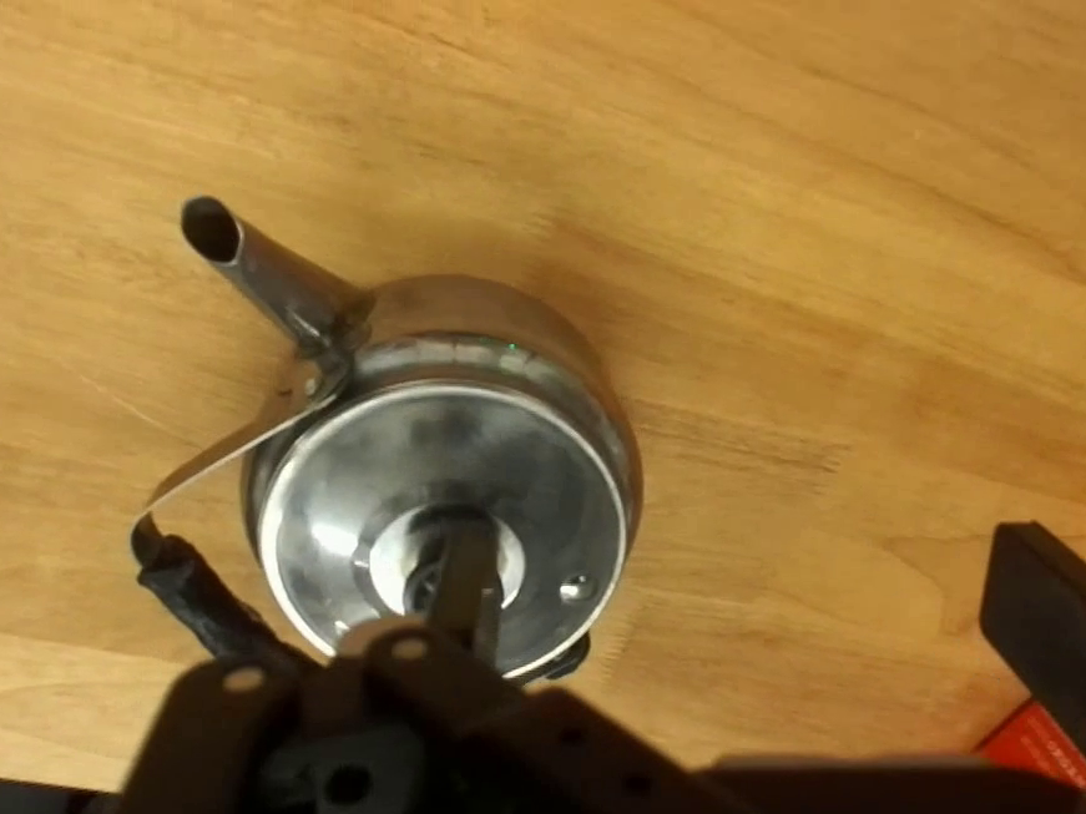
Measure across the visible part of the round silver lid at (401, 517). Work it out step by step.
Real size ≈ 8.7 cm
Opposite edges: (264, 500), (627, 546)
Size in the image = √((627 − 264)² + (546 − 500)²) = 366 px
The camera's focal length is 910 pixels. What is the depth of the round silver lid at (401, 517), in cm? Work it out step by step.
Distance from the camera = focal length × real size / size in the image = 910 × 8.7 / 366 = 21.6 cm
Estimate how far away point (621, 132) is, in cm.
26.6
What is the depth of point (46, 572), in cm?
30.7
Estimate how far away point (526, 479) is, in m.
0.215
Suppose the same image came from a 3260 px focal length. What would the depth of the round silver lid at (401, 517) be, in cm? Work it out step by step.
Distance from the camera = focal length × real size / size in the image = 3260 × 8.7 / 366 = 77.5 cm
